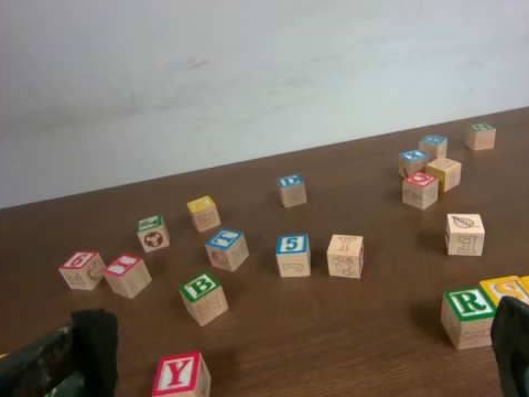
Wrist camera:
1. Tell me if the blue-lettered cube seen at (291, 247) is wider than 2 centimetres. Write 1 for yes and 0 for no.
1
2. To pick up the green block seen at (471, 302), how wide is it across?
2.9 centimetres
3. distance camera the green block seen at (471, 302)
26.3 centimetres
